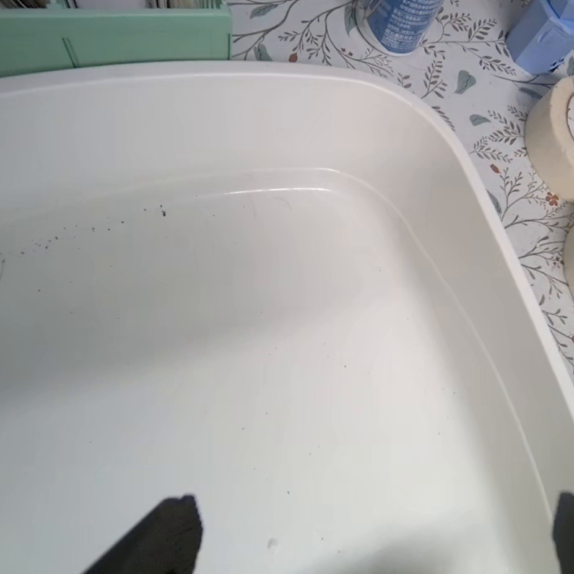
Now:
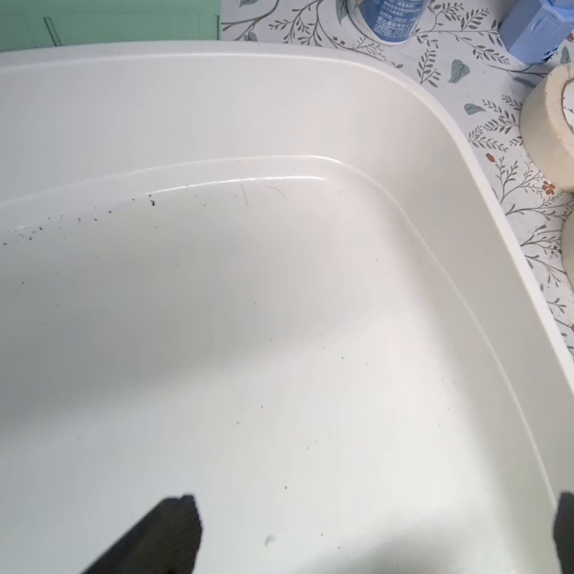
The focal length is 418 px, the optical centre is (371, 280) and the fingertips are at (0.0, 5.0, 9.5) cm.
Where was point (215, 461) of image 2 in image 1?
[217, 464]
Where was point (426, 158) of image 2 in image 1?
[428, 171]
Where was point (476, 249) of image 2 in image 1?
[476, 261]
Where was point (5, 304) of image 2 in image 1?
[21, 310]
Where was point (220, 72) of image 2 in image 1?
[227, 91]
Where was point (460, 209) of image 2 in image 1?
[462, 223]
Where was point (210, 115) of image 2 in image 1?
[219, 130]
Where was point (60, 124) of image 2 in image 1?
[76, 140]
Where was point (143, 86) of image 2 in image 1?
[154, 105]
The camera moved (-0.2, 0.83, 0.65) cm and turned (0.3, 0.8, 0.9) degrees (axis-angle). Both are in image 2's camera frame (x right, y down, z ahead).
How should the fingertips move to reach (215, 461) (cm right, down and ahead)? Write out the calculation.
In image 1: (217, 464)
Lens distortion: small
Without the rotation = (217, 464) rotated by (-0.3, -0.8, -0.9) degrees = (213, 470)
Shift in y = 470 - 461 = 9 px, too small to triangulate
Depth by eye ≈ 23.5 cm
Right of the camera ≈ -8.8 cm
Down from the camera ≈ 9.5 cm
From the fingertips = (right, down, depth) - fingertips = (-8.8, 9.5, 23.5) - (0.0, 5.0, 9.5) = (-8.8, 4.5, 14.0) cm
Would closing now pinch that exact spot? no
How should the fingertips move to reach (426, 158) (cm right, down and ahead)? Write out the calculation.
In image 1: (428, 171)
Lens distortion: small, but non-square pixels can throw off triangulation
Depth by eye ≈ 26.5 cm
Right of the camera ≈ 3.5 cm
Down from the camera ≈ -7.3 cm
From the fingertips = (right, down, depth) - fingertips = (3.5, -7.3, 26.5) - (0.0, 5.0, 9.5) = (3.5, -12.3, 17.0) cm
Would closing now pinch that exact spot? no
